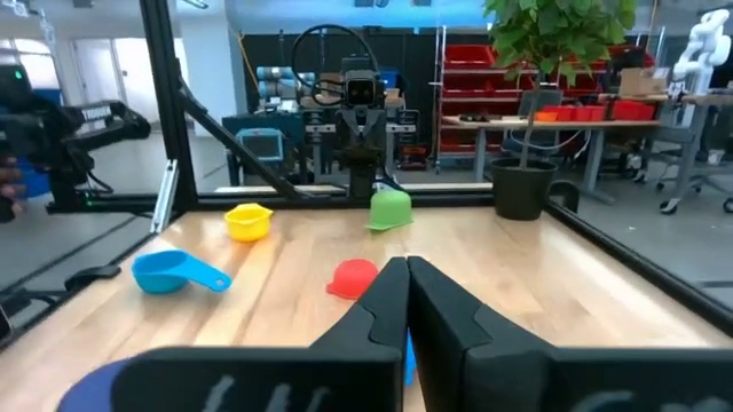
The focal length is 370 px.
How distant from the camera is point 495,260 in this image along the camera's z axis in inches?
21.23

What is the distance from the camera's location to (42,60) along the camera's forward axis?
339.7 cm

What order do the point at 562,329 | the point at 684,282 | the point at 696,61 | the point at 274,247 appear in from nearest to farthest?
the point at 562,329, the point at 684,282, the point at 274,247, the point at 696,61

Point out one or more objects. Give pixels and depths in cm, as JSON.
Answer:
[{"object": "small green cup", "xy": [389, 206], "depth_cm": 65.2}]

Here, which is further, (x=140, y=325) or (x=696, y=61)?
(x=696, y=61)

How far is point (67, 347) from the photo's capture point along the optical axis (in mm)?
366

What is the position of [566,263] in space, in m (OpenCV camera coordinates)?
(0.281, 0.078, 0.526)

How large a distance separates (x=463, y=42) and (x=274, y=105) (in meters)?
2.297

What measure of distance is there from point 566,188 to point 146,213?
0.862m

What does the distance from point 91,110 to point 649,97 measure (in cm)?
376.2

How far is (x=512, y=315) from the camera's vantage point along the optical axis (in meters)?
0.412

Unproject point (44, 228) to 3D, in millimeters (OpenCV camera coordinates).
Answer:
(-2640, 155, 2996)

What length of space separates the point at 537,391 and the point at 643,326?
1.506 feet

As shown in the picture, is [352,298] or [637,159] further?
[637,159]

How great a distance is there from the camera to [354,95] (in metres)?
0.577

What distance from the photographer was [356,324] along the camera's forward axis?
6.6cm

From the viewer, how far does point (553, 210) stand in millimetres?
700

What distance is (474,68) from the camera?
3919 millimetres
